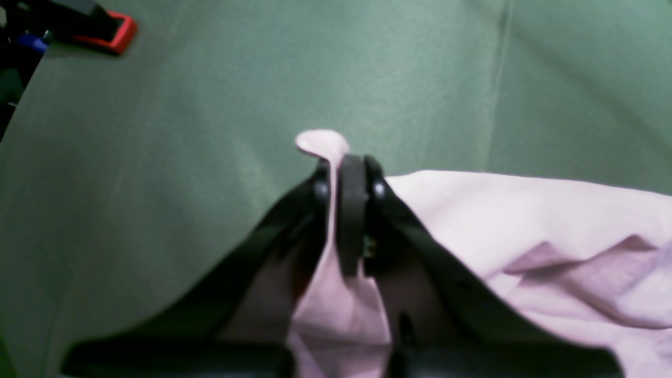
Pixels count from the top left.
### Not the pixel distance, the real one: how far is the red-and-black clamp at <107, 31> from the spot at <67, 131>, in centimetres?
7.5

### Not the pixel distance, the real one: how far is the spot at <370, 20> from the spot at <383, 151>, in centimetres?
11.2

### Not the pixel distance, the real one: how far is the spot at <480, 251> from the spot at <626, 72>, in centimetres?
20.6

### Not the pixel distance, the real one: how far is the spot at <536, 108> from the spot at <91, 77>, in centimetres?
32.8

